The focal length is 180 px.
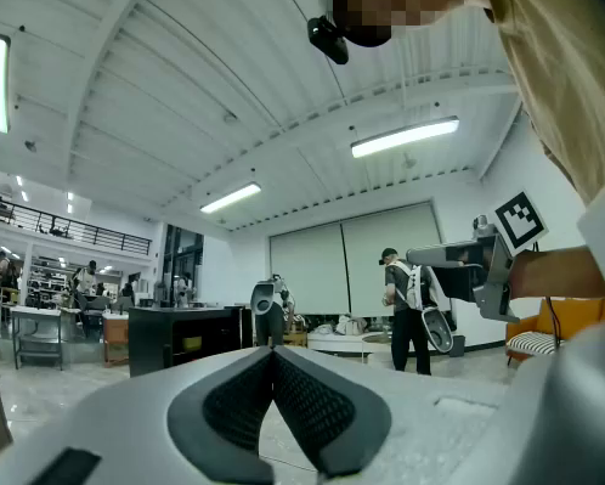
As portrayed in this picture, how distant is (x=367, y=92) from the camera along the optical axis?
1.59 meters

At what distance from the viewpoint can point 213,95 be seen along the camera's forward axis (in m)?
1.40

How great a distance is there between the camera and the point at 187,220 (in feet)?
12.04

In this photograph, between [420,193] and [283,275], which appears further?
[283,275]

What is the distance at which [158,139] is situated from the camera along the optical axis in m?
1.70

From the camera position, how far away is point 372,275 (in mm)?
3369

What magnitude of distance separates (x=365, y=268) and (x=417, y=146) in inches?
86.75

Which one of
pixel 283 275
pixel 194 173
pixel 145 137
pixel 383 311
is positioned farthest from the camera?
pixel 283 275

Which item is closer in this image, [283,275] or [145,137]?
[145,137]

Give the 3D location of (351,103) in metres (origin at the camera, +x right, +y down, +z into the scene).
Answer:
(0.564, -1.467, 1.713)

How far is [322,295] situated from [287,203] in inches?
79.44

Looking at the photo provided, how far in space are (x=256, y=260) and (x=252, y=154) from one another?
267.3 cm

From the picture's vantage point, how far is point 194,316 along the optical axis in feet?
1.93

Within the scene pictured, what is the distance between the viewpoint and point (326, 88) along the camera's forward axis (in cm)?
152.8

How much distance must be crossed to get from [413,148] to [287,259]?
3.17 metres

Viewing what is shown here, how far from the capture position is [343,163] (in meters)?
2.66

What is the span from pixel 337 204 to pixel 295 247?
1289 mm

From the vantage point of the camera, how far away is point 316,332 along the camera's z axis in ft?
11.09

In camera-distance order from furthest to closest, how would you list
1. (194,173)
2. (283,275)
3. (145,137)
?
(283,275) → (194,173) → (145,137)

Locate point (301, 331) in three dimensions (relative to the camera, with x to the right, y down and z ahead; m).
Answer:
(0.024, 1.737, 3.371)

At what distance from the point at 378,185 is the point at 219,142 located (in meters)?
2.72

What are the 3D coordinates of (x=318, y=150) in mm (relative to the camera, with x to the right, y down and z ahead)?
(244, -1238, 2352)

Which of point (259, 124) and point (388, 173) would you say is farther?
point (388, 173)
